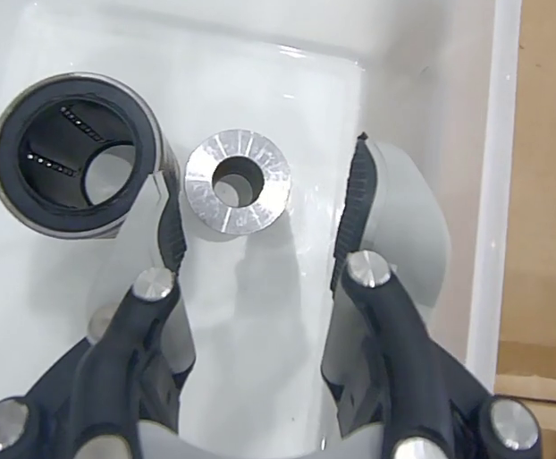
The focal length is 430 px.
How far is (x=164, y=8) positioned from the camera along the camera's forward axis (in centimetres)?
19.0

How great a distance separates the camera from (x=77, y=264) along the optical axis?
0.640 ft

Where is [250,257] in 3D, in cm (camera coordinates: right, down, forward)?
(-1.4, 1.3, 20.6)

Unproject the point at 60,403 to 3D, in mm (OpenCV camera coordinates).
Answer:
(-39, 30, 79)

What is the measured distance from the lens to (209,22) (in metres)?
0.197

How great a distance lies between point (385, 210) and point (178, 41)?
15.2 cm

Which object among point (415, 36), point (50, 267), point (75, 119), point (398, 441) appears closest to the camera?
point (398, 441)

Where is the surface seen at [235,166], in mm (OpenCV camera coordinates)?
(-17, -23, 159)

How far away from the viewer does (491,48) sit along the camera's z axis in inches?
4.66

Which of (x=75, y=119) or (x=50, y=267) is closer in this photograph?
(x=75, y=119)

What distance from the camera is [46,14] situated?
0.192 meters

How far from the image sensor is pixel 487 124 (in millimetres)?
118

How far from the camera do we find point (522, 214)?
0.220 metres

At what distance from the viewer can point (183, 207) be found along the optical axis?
0.199 metres

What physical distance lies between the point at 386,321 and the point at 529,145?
190 mm

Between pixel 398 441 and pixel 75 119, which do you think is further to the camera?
pixel 75 119

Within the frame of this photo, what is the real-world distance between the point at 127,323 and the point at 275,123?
5.67 inches

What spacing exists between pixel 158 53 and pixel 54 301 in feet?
0.407

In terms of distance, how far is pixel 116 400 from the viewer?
0.070m

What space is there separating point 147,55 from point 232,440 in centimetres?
18.4

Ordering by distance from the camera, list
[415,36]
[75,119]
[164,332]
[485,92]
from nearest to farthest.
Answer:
1. [164,332]
2. [485,92]
3. [75,119]
4. [415,36]

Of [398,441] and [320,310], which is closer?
[398,441]
